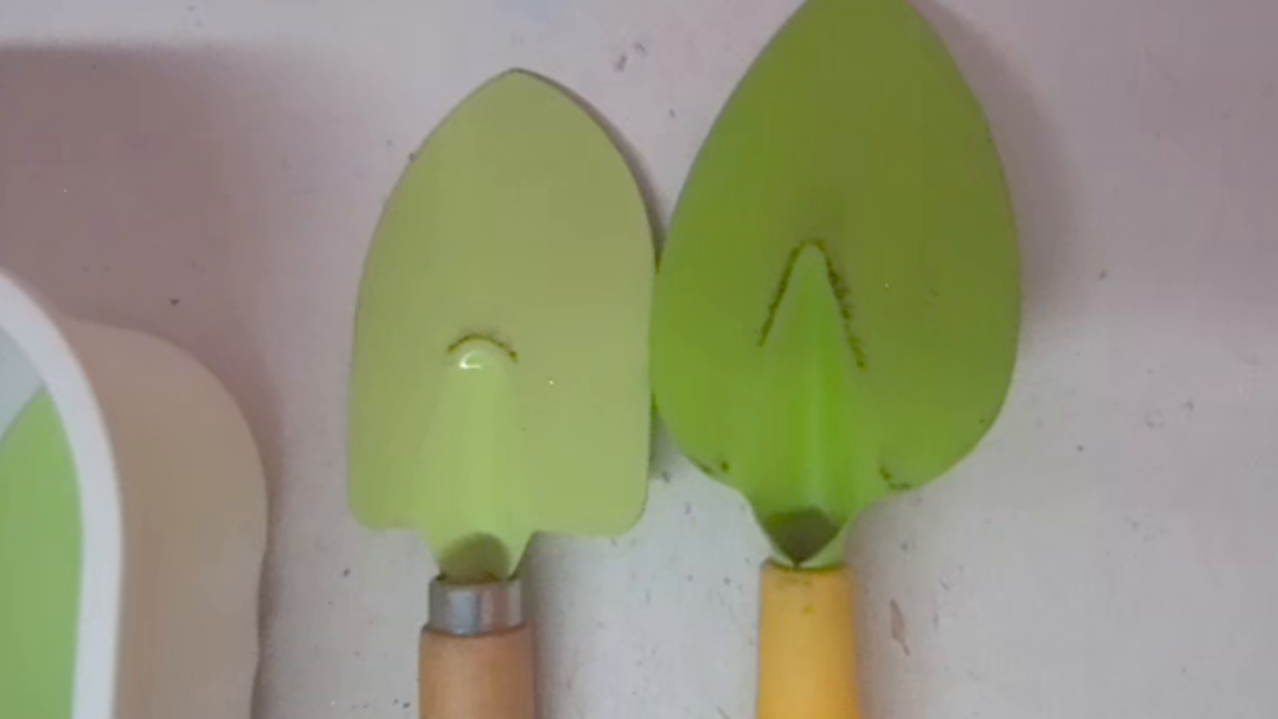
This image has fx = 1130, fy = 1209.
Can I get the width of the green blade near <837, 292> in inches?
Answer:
3
